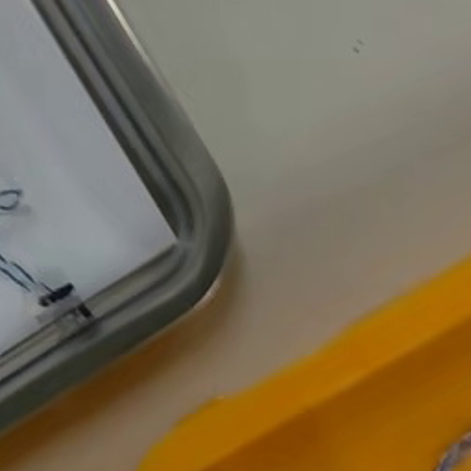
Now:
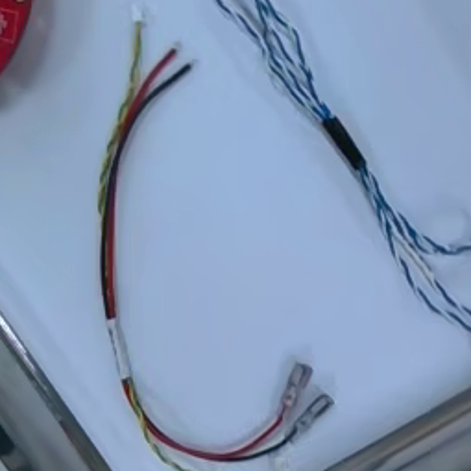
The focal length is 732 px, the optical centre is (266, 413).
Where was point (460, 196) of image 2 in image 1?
[0, 161]
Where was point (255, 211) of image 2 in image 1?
out of view
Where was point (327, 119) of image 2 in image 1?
out of view
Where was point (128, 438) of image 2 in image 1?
out of view
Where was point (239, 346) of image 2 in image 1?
out of view
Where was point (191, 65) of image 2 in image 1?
out of view
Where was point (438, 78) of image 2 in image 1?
out of view
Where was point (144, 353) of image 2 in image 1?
out of view
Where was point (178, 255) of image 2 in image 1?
out of view
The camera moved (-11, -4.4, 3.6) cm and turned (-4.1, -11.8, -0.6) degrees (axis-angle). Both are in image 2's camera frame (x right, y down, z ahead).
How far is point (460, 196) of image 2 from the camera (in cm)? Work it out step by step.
Same point in image 1: (0, 161)
Lens distortion: small
Without the rotation = (0, 161) rotated by (4.1, 11.8, 0.6) degrees = (159, 113)
Parallax in x = 159 - 460 = -301 px
Pixels from centre = 159 - 266 = -107 px
Depth = (focal length × move right - pixels from centre × move ahead) / parallax = (732 × (-11) - (-107) × 3.6) / (-301) = (-8052 - (-385.2)) / (-301) = -7666.8 / (-301) = 25.5 cm
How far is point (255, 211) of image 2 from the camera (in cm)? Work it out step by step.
Same point in image 1: out of view, so can't triangulate
Estimated depth ≈ 26.3 cm
